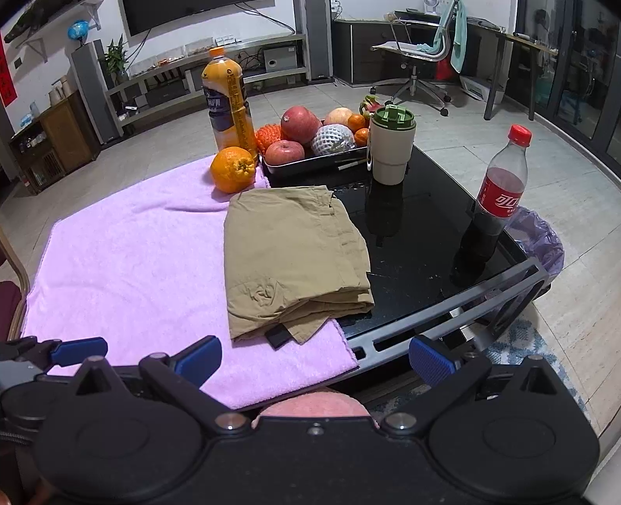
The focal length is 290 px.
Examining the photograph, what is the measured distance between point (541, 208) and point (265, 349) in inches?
52.52

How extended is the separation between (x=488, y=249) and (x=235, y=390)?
406 millimetres

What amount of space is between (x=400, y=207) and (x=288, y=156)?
0.239m

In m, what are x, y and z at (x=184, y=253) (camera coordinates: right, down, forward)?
(-0.217, 0.000, 0.473)

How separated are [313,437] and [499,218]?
0.391 meters

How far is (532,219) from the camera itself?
0.615 m

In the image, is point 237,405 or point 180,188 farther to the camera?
point 180,188

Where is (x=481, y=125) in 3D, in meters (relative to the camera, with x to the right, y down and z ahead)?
(1.118, -0.859, 1.551)

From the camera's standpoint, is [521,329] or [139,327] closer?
[139,327]

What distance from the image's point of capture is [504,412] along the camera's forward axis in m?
0.049

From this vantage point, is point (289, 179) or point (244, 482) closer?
point (244, 482)

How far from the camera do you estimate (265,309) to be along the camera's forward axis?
0.348m

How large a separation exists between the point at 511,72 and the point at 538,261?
8.316ft

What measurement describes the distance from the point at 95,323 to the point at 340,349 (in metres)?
0.409

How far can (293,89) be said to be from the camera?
82.32 inches

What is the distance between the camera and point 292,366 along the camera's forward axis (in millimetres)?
328

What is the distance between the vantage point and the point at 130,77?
164.3 centimetres

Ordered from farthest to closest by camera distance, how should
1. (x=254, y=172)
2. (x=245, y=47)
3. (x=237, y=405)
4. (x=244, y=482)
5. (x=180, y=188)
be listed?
1. (x=245, y=47)
2. (x=180, y=188)
3. (x=254, y=172)
4. (x=237, y=405)
5. (x=244, y=482)

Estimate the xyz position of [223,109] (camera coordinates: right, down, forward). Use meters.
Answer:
(-0.171, -0.281, 0.505)

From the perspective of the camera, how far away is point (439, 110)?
1.662m

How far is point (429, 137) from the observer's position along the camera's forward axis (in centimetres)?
141.6

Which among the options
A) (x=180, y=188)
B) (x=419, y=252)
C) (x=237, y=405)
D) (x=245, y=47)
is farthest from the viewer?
(x=245, y=47)

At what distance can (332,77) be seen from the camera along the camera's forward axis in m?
2.128
